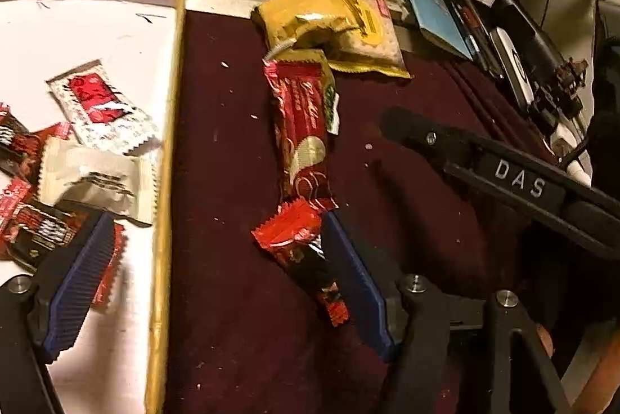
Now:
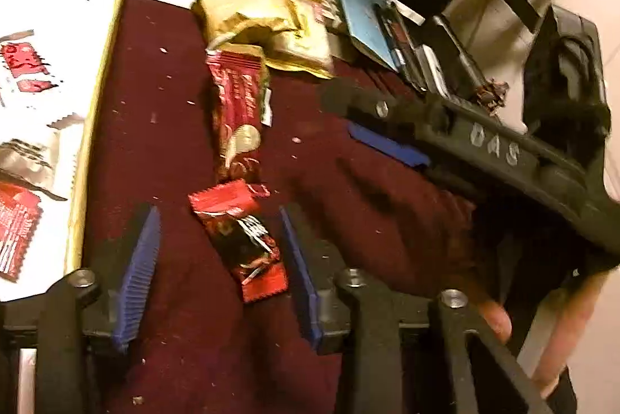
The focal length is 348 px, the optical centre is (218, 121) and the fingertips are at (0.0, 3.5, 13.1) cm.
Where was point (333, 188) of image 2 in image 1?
[415, 191]
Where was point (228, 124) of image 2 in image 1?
[290, 138]
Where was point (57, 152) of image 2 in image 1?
[138, 180]
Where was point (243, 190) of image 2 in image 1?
[308, 208]
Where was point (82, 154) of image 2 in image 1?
[163, 181]
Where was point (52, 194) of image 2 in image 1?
[136, 220]
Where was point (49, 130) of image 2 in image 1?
[127, 159]
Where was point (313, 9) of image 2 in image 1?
[377, 3]
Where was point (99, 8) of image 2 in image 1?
[162, 29]
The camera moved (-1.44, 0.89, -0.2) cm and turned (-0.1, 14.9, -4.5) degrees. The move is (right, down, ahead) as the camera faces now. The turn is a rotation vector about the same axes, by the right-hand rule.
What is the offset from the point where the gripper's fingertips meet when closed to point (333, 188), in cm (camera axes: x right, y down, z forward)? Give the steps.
Same point in image 1: (415, 191)
Lens distortion: too large to triangulate
Depth by eye ≈ 21.7 cm
Right of the camera ≈ 7.6 cm
Down from the camera ≈ 4.4 cm
From the fingertips = (right, down, depth) - fingertips = (7.6, 4.4, 21.7) - (0.0, 3.5, 13.1) = (7.6, 0.9, 8.6) cm
Between the fingers? no
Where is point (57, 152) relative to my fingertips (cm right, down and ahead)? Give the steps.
Same point in image 1: (138, 180)
Lens distortion: too large to triangulate
Depth by eye ≈ 14.7 cm
Right of the camera ≈ -7.4 cm
Down from the camera ≈ 1.4 cm
From the fingertips = (right, down, depth) - fingertips = (-7.4, 1.4, 14.7) - (0.0, 3.5, 13.1) = (-7.4, -2.1, 1.6) cm
Between the fingers? no
